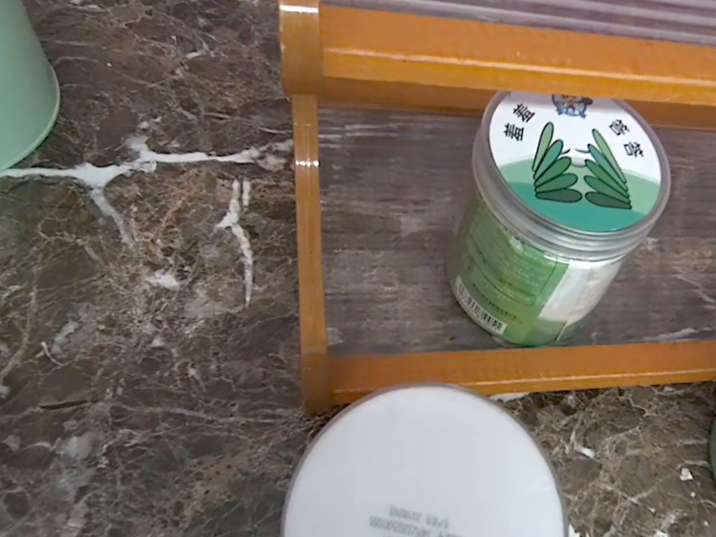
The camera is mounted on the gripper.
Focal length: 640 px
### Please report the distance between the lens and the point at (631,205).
24.3 cm

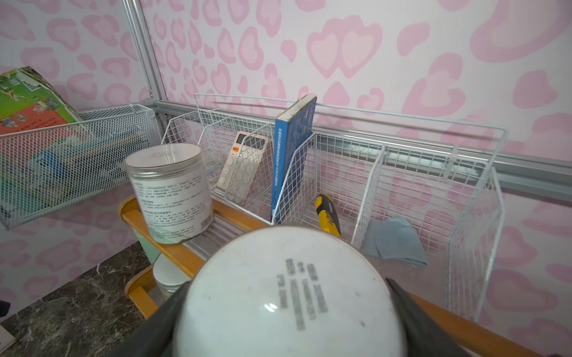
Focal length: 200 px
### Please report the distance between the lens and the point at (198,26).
47.4 cm

